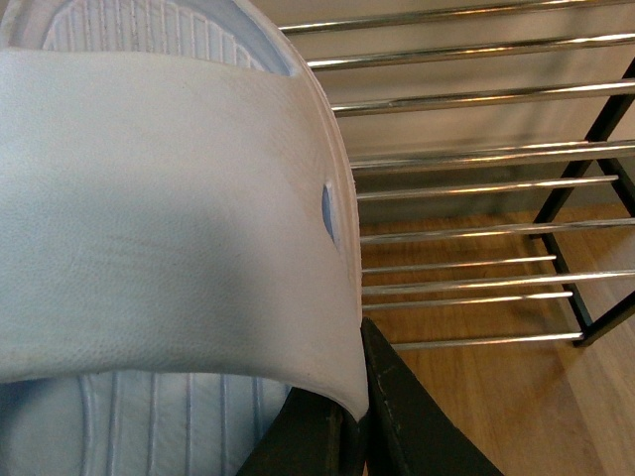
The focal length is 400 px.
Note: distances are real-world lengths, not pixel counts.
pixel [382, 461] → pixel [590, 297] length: 616 mm
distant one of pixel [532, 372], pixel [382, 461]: pixel [532, 372]
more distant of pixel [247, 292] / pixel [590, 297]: pixel [590, 297]
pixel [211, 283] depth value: 61 mm
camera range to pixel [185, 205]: 65 mm
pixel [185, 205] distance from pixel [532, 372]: 578 mm
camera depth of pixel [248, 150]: 75 mm
